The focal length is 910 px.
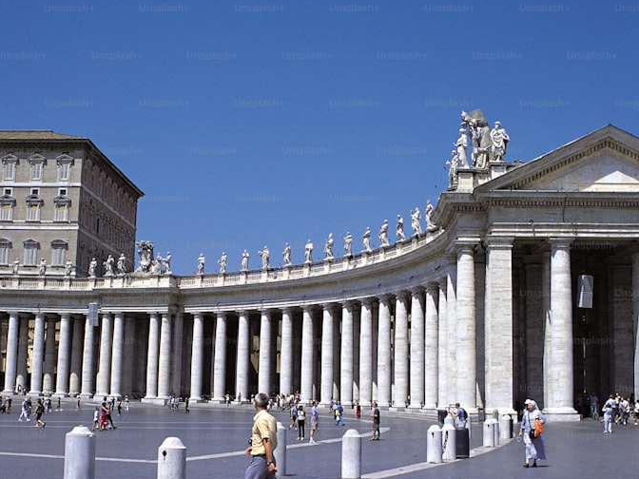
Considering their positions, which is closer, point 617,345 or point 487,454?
point 487,454

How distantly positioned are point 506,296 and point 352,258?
27.4 metres

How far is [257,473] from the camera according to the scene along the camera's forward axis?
14183 mm

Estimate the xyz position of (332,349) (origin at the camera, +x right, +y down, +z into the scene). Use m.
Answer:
(1.13, 9.58, 79.18)

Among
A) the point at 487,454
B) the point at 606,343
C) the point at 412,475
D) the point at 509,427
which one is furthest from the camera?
the point at 606,343

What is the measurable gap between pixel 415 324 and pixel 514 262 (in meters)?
9.57

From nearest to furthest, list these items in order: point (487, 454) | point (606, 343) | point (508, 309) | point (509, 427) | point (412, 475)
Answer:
point (412, 475) < point (487, 454) < point (509, 427) < point (508, 309) < point (606, 343)

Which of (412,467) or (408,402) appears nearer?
(412,467)

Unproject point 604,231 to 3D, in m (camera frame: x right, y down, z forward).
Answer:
(15.93, -0.46, 50.38)

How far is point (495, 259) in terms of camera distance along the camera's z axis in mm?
50176

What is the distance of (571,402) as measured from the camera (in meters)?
49.4

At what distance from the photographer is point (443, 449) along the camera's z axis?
94.2 ft

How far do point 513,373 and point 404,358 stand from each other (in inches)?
623

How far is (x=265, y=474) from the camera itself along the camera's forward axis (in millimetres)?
14287

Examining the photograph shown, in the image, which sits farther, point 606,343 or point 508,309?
point 606,343

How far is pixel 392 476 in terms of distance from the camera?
23.1 meters

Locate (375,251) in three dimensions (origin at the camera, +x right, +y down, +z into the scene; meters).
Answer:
(4.49, 0.96, 73.19)

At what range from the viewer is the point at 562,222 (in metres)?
50.4

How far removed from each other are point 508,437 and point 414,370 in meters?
25.7

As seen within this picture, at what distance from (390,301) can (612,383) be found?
20.4 metres

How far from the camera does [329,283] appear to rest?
79268 mm

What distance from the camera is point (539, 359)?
181 ft

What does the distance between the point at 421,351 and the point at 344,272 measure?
1234 cm
